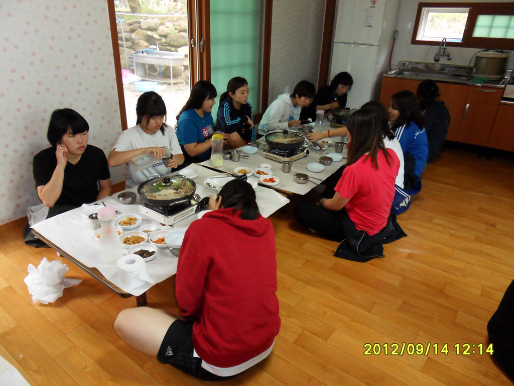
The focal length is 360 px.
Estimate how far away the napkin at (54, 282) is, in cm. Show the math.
Edges: (28, 292), (66, 265)
Real size ≈ 23.4 cm
Apparent size = √((66 - 28)² + (292 - 265)²) = 47 px
Distance = focal length × real size / apparent size = 360 × 23.4 / 47 = 179.2 cm
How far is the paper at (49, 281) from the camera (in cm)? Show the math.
Edges: (28, 293), (66, 265)
Real size ≈ 23.5 cm
Apparent size = √((66 - 28)² + (293 - 265)²) = 47 px
Distance = focal length × real size / apparent size = 360 × 23.5 / 47 = 180.0 cm
